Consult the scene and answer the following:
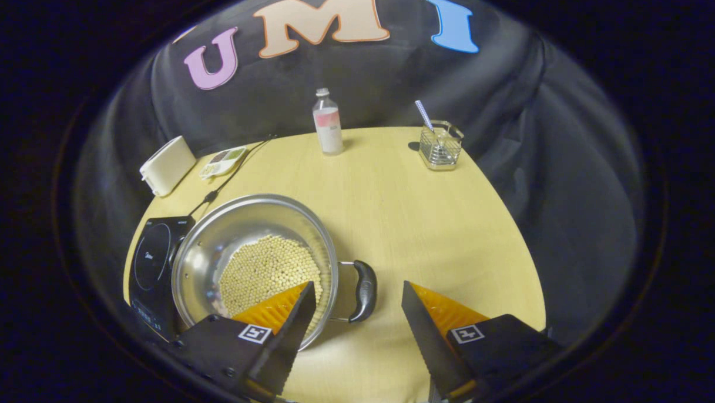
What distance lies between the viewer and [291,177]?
0.424m

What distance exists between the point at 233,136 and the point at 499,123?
1.031 meters

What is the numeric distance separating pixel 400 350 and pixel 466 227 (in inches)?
9.44

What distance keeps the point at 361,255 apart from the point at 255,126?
0.641 m

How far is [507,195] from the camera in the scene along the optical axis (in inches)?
26.55

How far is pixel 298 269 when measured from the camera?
242 millimetres

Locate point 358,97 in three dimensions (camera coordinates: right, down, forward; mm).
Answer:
(2, -376, 521)

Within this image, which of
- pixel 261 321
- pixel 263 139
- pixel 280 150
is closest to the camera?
pixel 261 321

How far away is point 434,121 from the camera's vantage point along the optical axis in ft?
1.333

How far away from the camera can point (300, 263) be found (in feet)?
0.818

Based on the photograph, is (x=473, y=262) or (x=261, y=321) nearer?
(x=261, y=321)

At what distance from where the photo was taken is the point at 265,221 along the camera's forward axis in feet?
0.886

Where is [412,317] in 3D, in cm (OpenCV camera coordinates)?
(3.9, 9.3, 10.6)

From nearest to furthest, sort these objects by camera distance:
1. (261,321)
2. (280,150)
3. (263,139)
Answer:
(261,321) < (280,150) < (263,139)

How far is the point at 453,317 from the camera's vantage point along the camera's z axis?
0.257ft

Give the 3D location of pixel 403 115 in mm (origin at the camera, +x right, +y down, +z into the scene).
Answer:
(153, -332, 568)

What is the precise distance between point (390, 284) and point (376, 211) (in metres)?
0.145

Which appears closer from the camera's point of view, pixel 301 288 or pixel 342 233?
pixel 301 288

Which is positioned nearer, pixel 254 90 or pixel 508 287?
pixel 508 287

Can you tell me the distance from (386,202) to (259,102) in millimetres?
575

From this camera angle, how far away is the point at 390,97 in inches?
20.24

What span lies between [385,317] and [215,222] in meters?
0.296

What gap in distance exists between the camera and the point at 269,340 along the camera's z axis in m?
0.056
